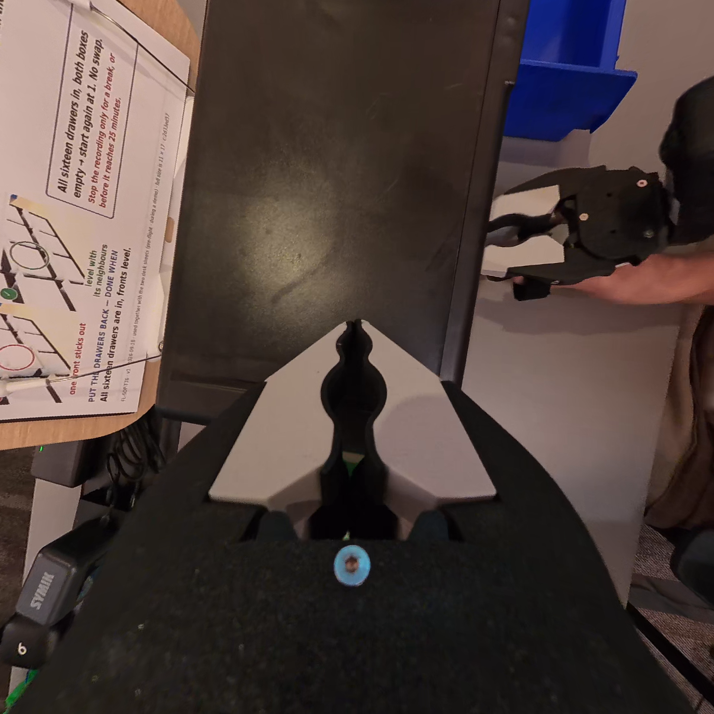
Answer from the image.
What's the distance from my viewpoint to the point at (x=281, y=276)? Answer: 15.5 cm.
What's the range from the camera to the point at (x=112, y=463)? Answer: 37.9 cm.
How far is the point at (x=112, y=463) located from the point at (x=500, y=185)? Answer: 58.8 cm.
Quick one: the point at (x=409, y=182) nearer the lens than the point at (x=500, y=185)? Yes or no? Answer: Yes.
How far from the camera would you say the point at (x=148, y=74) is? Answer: 21.7 cm.
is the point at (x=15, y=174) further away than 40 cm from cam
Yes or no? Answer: No.
